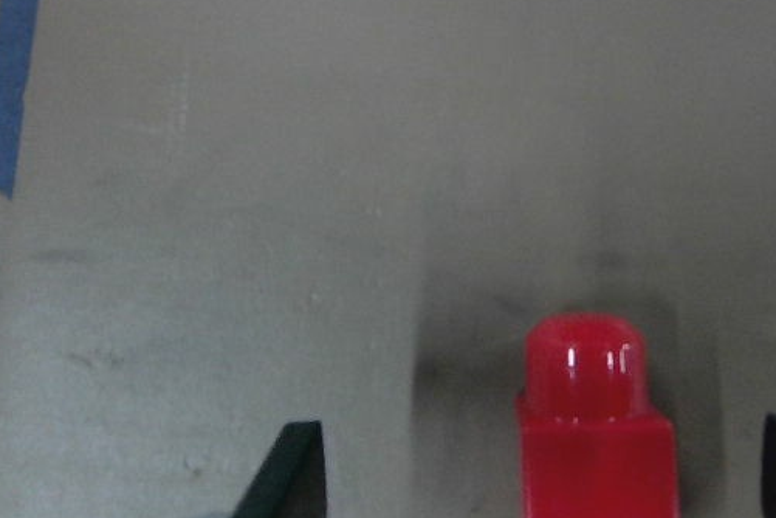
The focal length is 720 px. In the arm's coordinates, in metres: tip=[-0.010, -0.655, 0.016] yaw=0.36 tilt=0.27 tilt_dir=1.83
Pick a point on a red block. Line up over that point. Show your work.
Red block: at (598, 450)
Spot straight below the gripper: (539, 434)
Error right in the picture ≈ 0.010 m
Error up in the picture ≈ -0.001 m
Picture right, in the arm's axes = (cos(yaw), sin(yaw)) = (cos(0.36), sin(0.36)) = (0.936, 0.352)
Picture up, in the arm's axes = (-sin(yaw), cos(yaw)) = (-0.352, 0.936)
Move = error right * picture right + error up * picture up = 0.010 * (0.936, 0.352) + (-0.001) * (-0.352, 0.936) = (0.010, 0.003) m
Goal = tip + move = (-0.010, -0.655) + (0.010, 0.003) = (0.000, -0.652) m
Distance to move = sqrt(0.010^2 + 0.003^2) = 0.010 m
Already lined up (within 0.02 m)? 0.010 < 0.02, so yes
